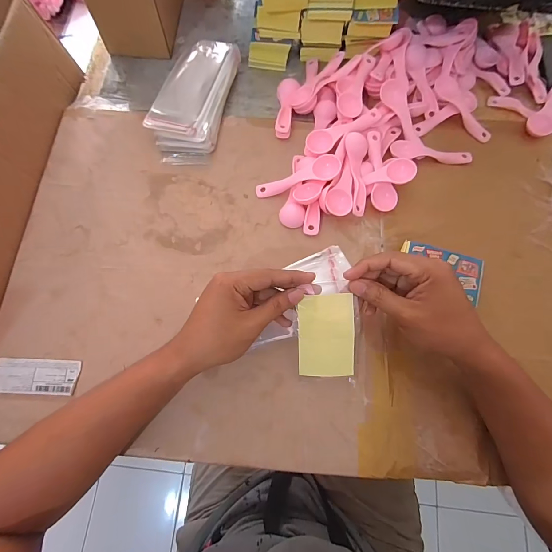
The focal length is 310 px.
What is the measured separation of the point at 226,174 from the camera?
442 millimetres

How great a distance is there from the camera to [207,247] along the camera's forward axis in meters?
0.40

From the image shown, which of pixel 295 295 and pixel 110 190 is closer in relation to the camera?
pixel 295 295

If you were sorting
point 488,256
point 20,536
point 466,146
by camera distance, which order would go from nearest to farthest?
point 20,536 → point 488,256 → point 466,146

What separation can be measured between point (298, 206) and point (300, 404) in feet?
0.80

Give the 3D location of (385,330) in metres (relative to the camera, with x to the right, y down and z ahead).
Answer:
(0.130, 0.067, 0.374)

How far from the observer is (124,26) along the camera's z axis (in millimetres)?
483

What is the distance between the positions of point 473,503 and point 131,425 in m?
1.23

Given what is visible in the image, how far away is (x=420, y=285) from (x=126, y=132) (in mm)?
453

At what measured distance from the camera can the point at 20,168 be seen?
1.346ft

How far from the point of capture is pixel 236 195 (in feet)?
1.42

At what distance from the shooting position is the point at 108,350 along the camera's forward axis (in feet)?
1.18

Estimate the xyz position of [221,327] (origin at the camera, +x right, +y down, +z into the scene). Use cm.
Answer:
(-5.2, 4.9, 28.7)

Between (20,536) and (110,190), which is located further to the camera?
(110,190)

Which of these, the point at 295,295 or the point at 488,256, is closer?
the point at 295,295

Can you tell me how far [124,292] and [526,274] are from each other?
50.5 centimetres

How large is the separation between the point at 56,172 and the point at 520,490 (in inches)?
26.98

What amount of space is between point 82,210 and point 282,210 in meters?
0.27

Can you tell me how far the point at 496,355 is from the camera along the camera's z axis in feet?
0.92

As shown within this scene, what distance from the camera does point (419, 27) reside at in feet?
1.70

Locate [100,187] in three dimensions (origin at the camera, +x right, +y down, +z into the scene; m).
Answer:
(-0.243, -0.121, 0.430)

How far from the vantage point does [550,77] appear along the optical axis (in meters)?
0.53

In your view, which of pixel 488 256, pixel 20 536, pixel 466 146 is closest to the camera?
pixel 20 536
